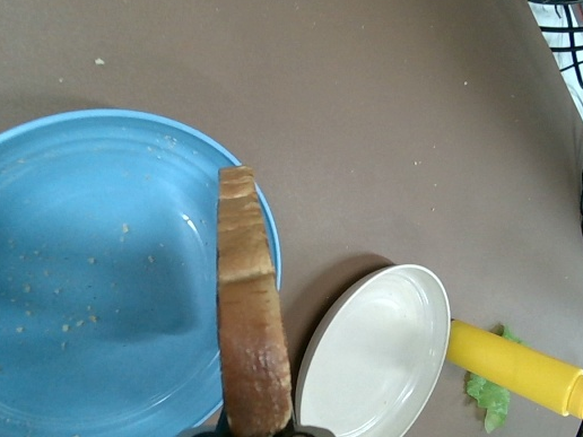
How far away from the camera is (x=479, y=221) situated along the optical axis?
49.7 centimetres

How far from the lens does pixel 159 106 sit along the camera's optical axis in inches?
9.62

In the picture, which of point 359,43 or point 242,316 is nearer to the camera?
point 242,316

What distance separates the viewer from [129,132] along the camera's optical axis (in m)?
0.220

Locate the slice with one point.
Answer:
(252, 329)

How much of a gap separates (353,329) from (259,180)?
17.1 centimetres

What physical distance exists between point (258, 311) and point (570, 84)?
62.0cm

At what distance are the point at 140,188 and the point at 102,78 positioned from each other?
0.058 meters

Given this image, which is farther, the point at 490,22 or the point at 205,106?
the point at 490,22

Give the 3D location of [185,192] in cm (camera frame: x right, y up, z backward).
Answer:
(-6.2, 1.5, -25.6)

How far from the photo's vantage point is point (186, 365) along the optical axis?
27.7cm

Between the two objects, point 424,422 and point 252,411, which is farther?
point 424,422

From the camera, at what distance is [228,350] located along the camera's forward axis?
112mm

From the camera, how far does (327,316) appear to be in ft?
1.144

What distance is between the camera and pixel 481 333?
0.475 metres

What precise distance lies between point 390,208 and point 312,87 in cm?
13.7

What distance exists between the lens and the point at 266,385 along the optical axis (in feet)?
0.358

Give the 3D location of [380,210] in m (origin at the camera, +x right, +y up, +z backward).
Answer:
(0.077, 0.007, -0.384)

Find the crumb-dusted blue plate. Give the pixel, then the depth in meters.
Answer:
(70, 307), 0.228 meters
